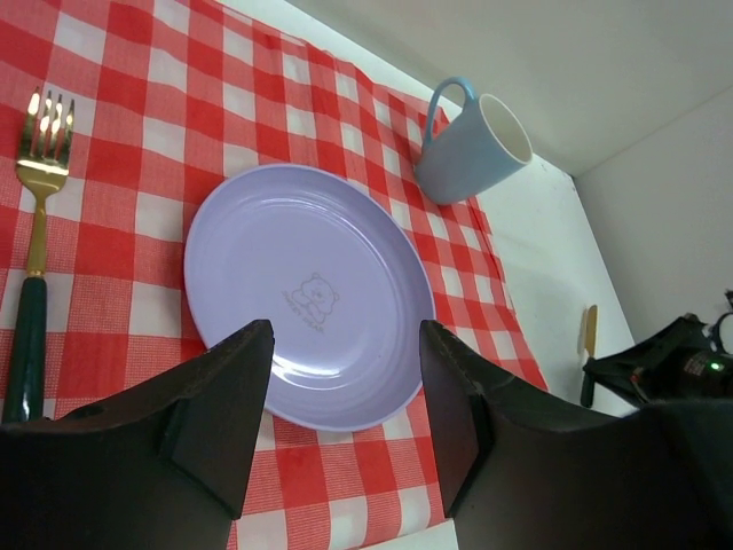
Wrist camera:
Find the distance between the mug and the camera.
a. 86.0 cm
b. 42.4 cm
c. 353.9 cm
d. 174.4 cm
b. 42.4 cm
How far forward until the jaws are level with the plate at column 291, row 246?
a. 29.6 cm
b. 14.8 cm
b. 14.8 cm
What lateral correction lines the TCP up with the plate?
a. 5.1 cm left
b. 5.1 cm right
a. 5.1 cm left
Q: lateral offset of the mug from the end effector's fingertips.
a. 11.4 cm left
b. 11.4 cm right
b. 11.4 cm right
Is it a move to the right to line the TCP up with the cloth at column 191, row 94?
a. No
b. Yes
a. No
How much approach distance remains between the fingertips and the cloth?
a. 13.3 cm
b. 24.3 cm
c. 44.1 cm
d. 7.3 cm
b. 24.3 cm
